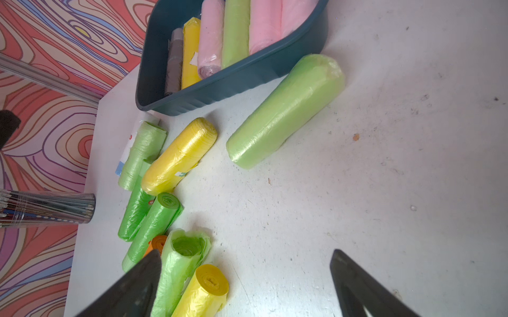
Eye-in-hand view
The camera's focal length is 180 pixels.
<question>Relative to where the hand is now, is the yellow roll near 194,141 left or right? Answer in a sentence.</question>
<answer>Measured against the claw, the yellow roll near 194,141 lies left.</answer>
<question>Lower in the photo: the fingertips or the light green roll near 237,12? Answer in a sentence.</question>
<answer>The fingertips are lower in the photo.</answer>
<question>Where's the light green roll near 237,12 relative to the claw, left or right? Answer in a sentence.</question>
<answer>Compared with the jaws, the light green roll near 237,12 is off to the left.</answer>
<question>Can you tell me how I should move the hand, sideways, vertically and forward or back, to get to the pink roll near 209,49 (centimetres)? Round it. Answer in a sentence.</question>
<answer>Measured from the fingertips in the gripper frame, the pink roll near 209,49 lies 6 centimetres to the left, 11 centimetres up and 26 centimetres forward.</answer>
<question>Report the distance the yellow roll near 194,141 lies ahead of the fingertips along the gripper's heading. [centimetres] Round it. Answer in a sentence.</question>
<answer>The approach-axis offset between the TCP and the yellow roll near 194,141 is 20 centimetres.</answer>
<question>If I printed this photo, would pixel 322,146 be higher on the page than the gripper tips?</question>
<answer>Yes.</answer>
